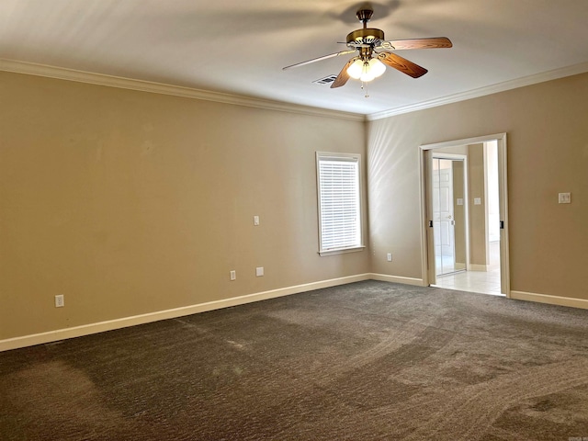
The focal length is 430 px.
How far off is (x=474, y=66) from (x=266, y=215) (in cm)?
307

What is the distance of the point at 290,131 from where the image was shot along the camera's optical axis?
243 inches

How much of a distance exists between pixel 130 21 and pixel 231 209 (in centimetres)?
270

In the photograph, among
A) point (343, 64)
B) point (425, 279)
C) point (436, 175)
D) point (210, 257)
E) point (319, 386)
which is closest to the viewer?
point (319, 386)

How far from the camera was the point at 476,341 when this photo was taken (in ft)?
12.7

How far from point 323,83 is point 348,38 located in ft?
5.87

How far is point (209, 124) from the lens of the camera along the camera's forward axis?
212 inches

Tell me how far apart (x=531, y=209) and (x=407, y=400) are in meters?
3.50

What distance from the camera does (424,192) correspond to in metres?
6.37

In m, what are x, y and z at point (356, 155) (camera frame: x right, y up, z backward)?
(1.01, 1.04, -6.96)

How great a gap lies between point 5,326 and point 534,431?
171 inches

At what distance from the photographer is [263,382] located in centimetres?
312

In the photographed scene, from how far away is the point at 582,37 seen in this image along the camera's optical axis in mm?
3861

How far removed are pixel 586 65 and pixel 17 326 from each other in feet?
20.9

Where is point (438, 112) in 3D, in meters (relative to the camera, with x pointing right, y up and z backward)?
(2.04, 1.52, -6.11)

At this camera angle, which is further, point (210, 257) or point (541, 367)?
point (210, 257)

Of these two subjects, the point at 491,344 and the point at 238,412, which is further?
the point at 491,344

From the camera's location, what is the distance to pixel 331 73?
4.72m

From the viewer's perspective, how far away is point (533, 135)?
16.9 ft

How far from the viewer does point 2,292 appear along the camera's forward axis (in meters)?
4.03

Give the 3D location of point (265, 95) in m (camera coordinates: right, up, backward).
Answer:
(-0.36, 1.61, -5.56)

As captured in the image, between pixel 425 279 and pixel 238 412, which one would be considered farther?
pixel 425 279

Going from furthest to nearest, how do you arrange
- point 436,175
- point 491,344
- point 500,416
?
point 436,175 → point 491,344 → point 500,416
